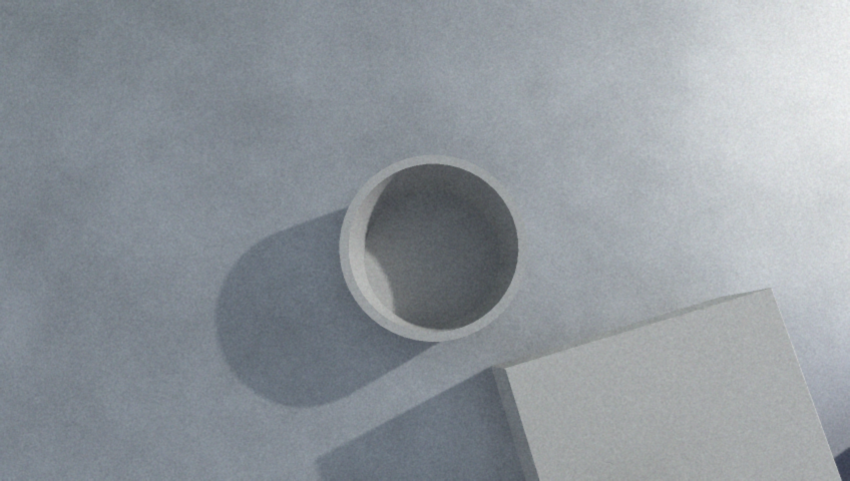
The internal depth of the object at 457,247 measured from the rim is 1.3 inches.
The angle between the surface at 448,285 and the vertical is 90°.
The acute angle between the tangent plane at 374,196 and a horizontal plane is 84°.
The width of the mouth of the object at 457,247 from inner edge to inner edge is 2.6 inches.
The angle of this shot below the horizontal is 82°.
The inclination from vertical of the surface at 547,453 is 90°.
